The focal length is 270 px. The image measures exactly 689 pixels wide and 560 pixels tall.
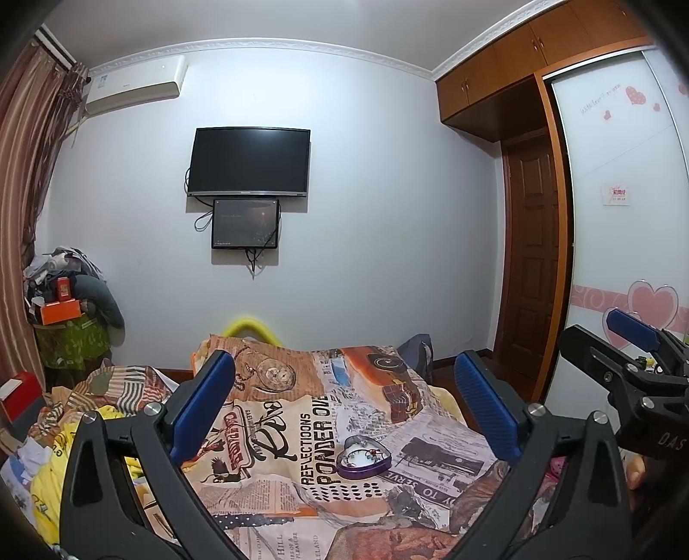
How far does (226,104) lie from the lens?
134.5 cm

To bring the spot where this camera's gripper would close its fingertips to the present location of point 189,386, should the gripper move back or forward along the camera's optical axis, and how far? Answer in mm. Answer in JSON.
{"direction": "back", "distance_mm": 48}

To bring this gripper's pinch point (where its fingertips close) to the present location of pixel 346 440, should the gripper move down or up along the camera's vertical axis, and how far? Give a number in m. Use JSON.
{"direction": "down", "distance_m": 0.290}

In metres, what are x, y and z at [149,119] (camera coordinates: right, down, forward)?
(-1.328, -1.074, 1.180)

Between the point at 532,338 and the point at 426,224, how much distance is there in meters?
1.278

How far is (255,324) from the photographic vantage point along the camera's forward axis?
60.90 inches

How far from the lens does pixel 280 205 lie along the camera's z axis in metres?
1.545

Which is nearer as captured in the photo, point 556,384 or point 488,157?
point 556,384

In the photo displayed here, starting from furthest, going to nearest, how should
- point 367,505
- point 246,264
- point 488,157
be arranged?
point 488,157 > point 246,264 > point 367,505

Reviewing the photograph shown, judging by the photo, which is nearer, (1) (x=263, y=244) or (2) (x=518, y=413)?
(2) (x=518, y=413)

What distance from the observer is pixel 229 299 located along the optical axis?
1517 mm

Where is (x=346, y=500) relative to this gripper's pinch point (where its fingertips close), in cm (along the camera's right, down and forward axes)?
(0.2, 32.8, 18.8)

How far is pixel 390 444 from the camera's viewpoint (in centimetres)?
47.2

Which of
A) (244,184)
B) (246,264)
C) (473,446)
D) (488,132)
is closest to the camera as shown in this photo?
(473,446)

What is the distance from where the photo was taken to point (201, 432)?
0.075 meters

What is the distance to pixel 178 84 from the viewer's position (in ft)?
3.736

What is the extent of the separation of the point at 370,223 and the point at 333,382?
115.5cm

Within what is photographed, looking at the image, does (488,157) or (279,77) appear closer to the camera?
(279,77)

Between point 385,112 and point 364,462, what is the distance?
2.039 m

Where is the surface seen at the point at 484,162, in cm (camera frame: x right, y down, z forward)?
(126.4, -105.2, 200.6)

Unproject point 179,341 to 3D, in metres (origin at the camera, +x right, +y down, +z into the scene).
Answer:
(-1.069, 0.409, 1.431)

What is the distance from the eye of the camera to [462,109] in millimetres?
1539

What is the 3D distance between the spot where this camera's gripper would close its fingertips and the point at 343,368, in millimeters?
876

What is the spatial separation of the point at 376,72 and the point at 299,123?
2.699ft

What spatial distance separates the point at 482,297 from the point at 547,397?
123.4 centimetres

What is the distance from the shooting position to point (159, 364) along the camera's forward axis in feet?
4.570

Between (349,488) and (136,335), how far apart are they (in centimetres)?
169.9
